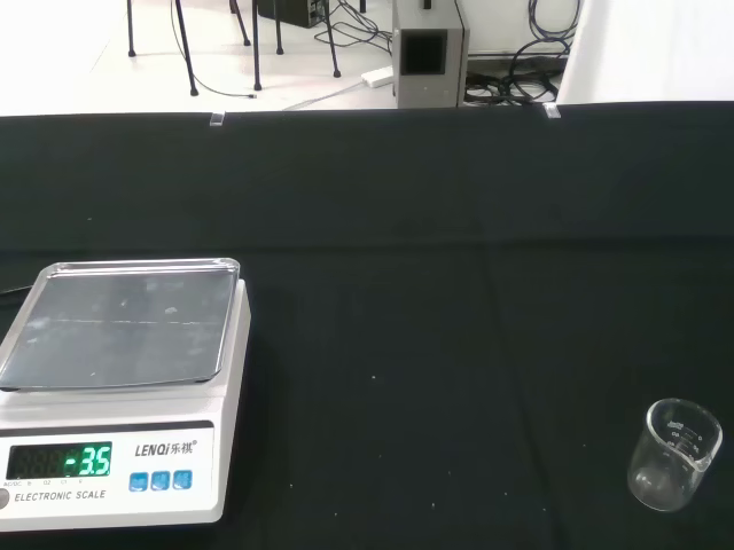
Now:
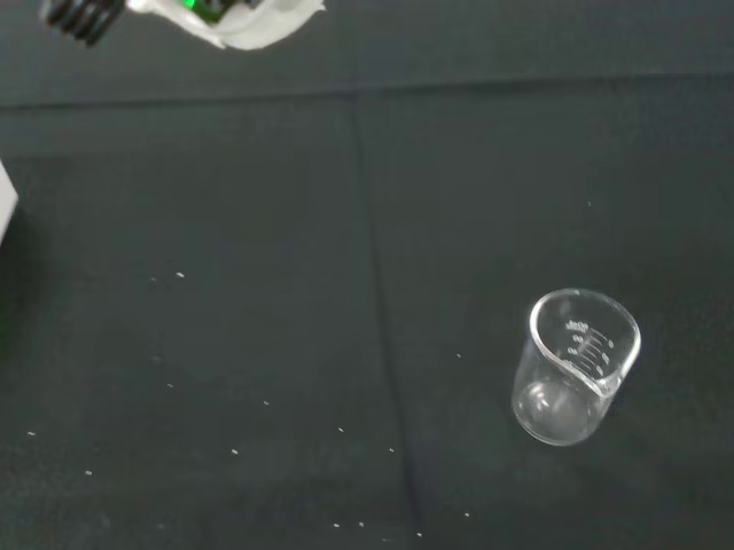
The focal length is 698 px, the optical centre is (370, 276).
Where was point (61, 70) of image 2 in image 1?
[265, 221]
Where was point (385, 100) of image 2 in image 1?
[506, 250]
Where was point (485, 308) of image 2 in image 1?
[600, 411]
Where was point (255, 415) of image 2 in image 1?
[442, 479]
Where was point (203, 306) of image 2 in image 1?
[394, 400]
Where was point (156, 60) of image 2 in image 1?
[332, 215]
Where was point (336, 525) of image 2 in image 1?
out of view
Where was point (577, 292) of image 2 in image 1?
[678, 401]
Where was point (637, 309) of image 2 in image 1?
[713, 417]
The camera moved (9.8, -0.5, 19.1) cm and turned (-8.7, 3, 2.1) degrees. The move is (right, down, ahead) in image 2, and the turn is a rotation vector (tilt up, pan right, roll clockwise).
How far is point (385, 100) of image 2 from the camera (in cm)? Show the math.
Same point in image 1: (506, 250)
Lens distortion: small
Corrected for the turn = (506, 250) rotated by (8.7, -3, -2.1) degrees = (467, 139)
Disparity in x = 467 - 385 = 82 px
Pixels from centre = 467 - 370 = 97 px
Depth = (focal length * move right - pixels from centre * move ahead) / disparity = (698 * 9.8 - 97 * 19.1) / 82 = (6840.4 - 1852.7) / 82 = 4987.7 / 82 = 60.8 cm
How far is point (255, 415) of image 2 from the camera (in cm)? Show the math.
Same point in image 1: (442, 479)
Lens distortion: small
Corrected for the turn = (442, 479) rotated by (8.7, -3, -2.1) degrees = (409, 366)
Disparity in x = 409 - 255 = 154 px
Pixels from centre = 409 - 370 = 39 px
Depth = (focal length * move right - pixels from centre * move ahead) / disparity = (698 * 9.8 - 39 * 19.1) / 154 = (6840.4 - 744.9) / 154 = 6095.5 / 154 = 39.6 cm
